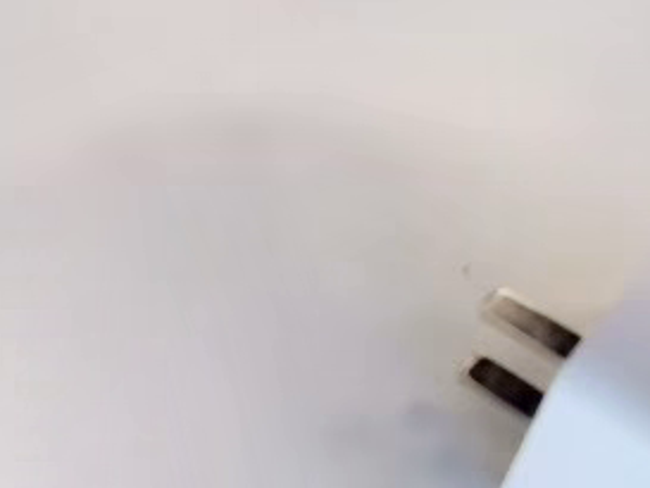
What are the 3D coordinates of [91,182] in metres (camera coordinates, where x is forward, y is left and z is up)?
(0.184, 0.043, 0.011)

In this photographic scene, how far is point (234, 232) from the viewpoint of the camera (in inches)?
7.00

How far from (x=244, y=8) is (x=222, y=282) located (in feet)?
0.338

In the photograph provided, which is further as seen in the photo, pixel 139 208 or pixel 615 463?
pixel 139 208

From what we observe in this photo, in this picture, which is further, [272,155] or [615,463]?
[272,155]

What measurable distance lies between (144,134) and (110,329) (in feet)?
0.181

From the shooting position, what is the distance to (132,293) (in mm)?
162

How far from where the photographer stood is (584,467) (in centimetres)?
11.8

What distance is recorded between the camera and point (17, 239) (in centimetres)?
16.8

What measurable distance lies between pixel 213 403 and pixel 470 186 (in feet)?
0.254

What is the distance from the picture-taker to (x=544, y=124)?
222 mm

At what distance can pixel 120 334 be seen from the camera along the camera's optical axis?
15.5 cm

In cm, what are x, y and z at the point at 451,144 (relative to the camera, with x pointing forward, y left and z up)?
(21.0, -2.7, 2.1)

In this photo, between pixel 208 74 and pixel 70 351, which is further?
pixel 208 74

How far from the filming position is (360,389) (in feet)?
0.501

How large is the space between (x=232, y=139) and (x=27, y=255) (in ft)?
0.173

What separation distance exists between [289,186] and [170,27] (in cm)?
6.7

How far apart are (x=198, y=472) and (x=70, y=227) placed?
57 millimetres

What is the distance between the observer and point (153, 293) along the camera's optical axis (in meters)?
0.163

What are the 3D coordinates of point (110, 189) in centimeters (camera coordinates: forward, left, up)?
(18.3, 4.0, 1.0)

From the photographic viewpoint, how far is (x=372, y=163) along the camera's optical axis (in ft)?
0.659
